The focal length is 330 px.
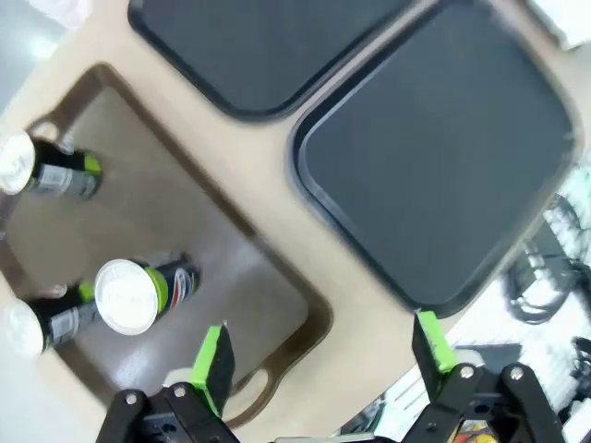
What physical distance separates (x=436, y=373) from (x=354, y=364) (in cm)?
26.8

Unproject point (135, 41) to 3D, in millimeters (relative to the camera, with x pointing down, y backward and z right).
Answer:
(-219, -325, -191)

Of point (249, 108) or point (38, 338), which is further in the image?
point (249, 108)

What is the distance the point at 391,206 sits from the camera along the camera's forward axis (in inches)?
13.19

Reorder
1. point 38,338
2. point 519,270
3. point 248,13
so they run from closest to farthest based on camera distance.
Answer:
point 38,338
point 248,13
point 519,270

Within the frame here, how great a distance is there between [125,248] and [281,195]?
0.179 metres

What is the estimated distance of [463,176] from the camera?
33.4 centimetres

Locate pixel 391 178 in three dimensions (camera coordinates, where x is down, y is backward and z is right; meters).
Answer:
(-0.049, -0.333, 0.099)

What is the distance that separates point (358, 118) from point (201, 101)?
166mm

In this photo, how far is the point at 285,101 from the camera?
12.91 inches

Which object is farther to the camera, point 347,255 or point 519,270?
point 519,270

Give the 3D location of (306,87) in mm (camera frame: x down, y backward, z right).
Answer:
(-144, -327, 11)

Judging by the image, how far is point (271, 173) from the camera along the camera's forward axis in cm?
33.3

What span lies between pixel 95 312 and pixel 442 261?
381 mm

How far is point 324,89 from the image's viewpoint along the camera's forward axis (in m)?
0.328

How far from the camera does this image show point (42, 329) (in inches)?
8.46

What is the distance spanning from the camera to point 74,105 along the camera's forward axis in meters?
0.315

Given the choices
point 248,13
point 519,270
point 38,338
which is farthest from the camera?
point 519,270

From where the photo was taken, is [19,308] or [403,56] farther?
[403,56]

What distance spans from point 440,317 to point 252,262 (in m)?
0.210

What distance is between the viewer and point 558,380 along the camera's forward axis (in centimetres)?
51.3

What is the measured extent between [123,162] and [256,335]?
23.5cm

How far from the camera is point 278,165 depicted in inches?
13.09
